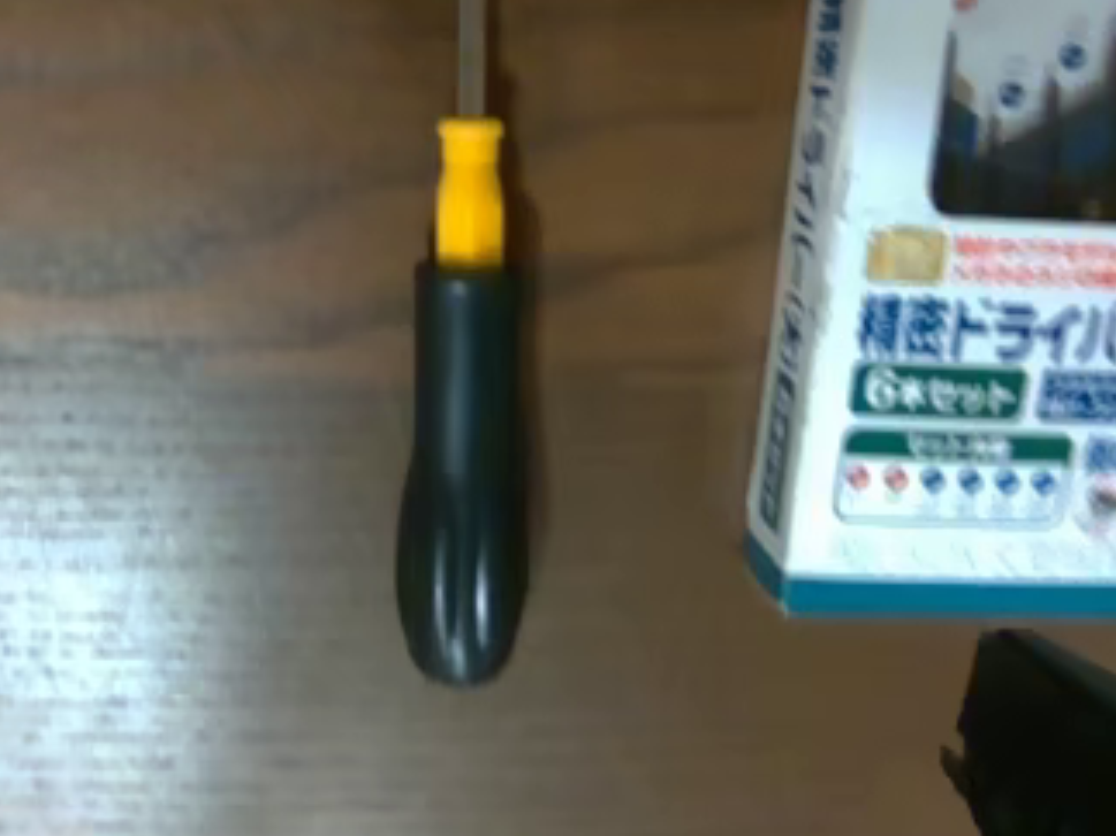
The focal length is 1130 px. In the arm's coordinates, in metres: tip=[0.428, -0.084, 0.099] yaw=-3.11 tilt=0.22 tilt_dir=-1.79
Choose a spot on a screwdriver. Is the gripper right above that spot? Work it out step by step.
Screwdriver: pixel (461, 547)
Going straight down, the gripper lands at: (382, 383)
Gap right in the picture ≈ 0.013 m
Gap up in the picture ≈ -0.025 m
Picture right, in the arm's axes = (cos(yaw), sin(yaw)) = (cos(-3.11), sin(-3.11)) = (-1.000, -0.032)
Picture up, in the arm's axes = (-sin(yaw), cos(yaw)) = (0.032, -1.000)
Move = gap right × picture right + gap up × picture up = 0.013 × (-1.000, -0.032) + (-0.025) × (0.032, -1.000) = (-0.014, 0.025) m
Target = tip + move = (0.428, -0.084) + (-0.014, 0.025) = (0.414, -0.059) m
Length of the move = √((-0.014)² + 0.025²) = 0.029 m
Lined up (within 0.02 m)? 0.029 ≥ 0.02, so no
